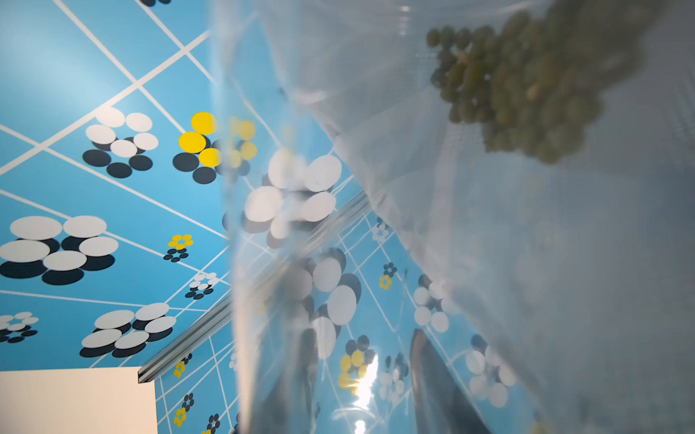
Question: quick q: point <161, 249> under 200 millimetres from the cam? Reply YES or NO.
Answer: NO

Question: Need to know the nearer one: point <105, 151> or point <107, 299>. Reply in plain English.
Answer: That's point <105, 151>.

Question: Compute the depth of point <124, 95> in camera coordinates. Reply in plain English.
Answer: Approximately 301 millimetres.

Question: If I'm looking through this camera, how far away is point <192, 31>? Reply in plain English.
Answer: It's 300 millimetres away.

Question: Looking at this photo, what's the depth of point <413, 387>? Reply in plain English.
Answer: Estimated at 337 millimetres.

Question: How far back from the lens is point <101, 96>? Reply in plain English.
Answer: Estimated at 290 millimetres.

